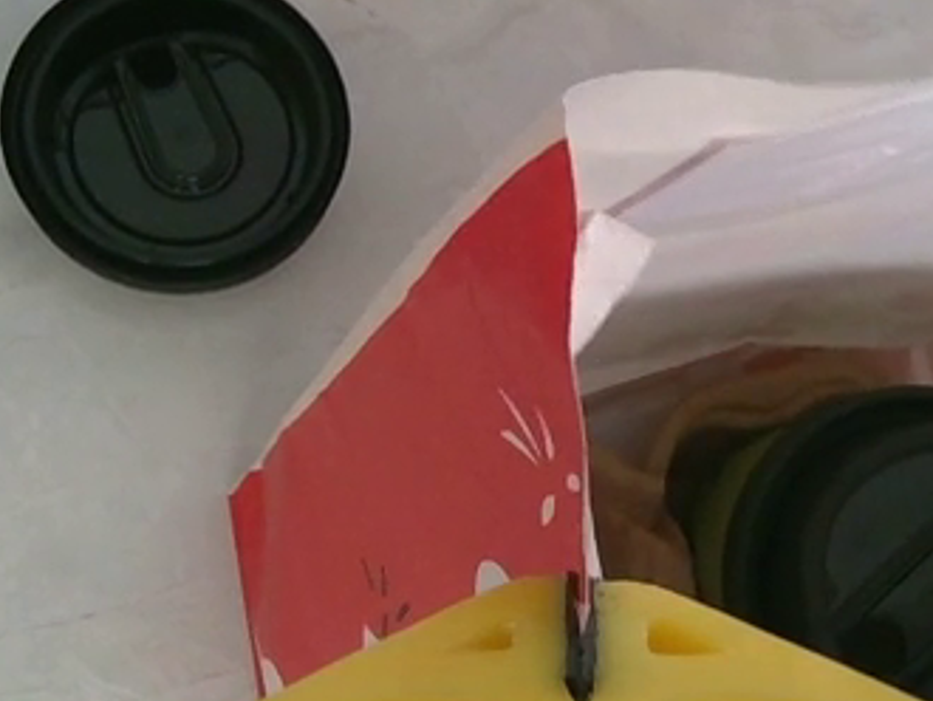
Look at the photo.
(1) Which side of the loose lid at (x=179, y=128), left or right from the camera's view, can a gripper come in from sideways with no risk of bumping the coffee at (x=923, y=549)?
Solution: left
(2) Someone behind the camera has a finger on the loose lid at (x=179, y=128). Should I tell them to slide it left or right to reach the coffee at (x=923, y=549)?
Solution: right
